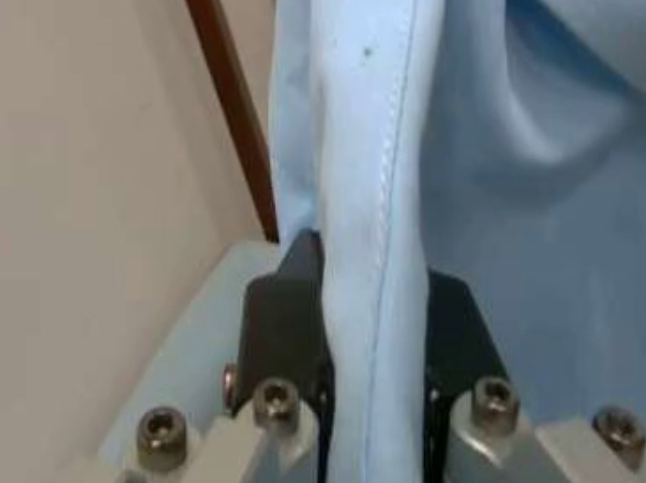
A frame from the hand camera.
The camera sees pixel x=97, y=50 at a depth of 71.8 cm.
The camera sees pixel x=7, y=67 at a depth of 59.2 cm.
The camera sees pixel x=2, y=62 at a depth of 58.6 cm.
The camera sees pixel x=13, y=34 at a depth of 60.5 cm.
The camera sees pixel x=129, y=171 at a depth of 74.0 cm.
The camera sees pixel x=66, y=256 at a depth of 62.7 cm.
